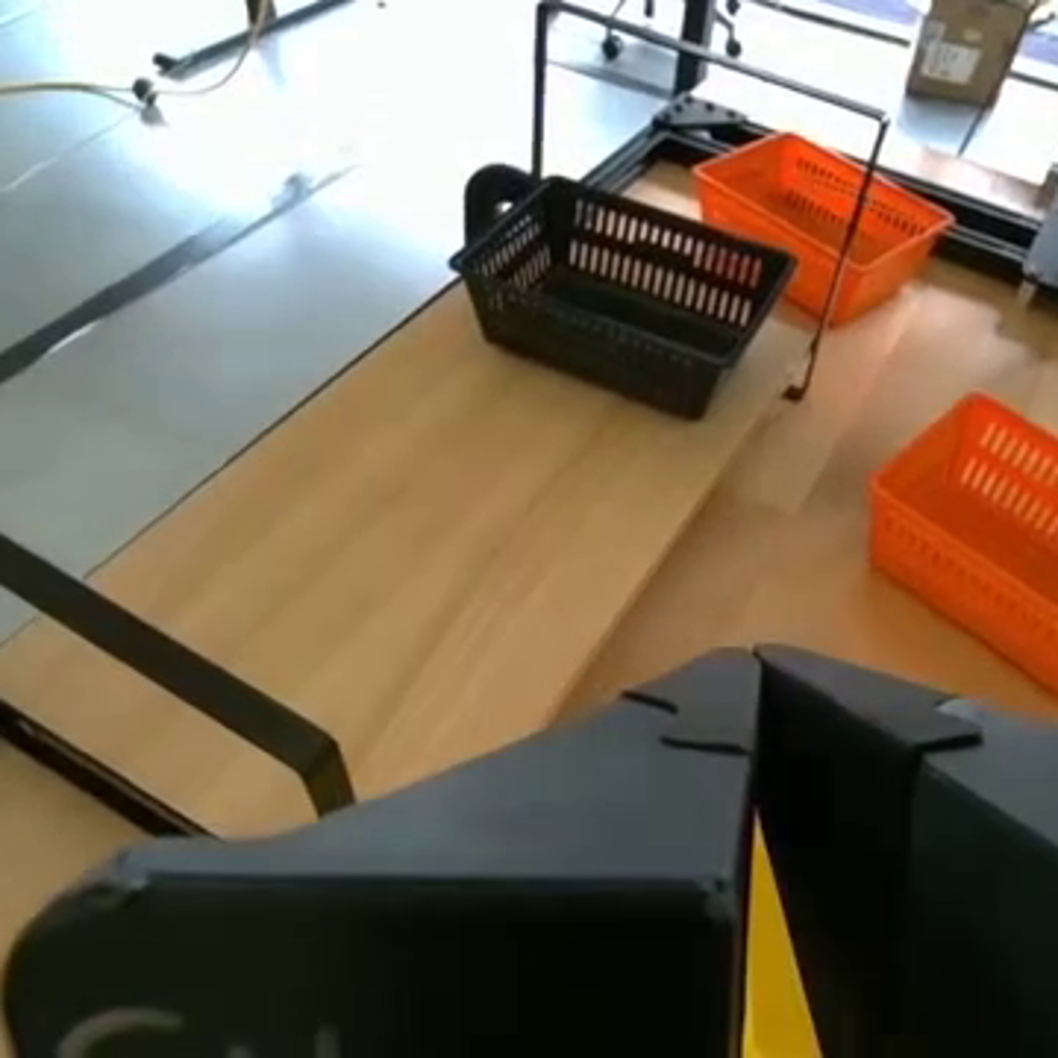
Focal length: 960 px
- Using the orange basket seen at (x=1015, y=533) as the anchor, which vertical direction in the image is the black basket seen at (x=624, y=295)? Answer up or down.
= up
- Getting the orange basket seen at (x=1015, y=533) to the black basket seen at (x=624, y=295) means moving it which way on screen, right or left?
= left
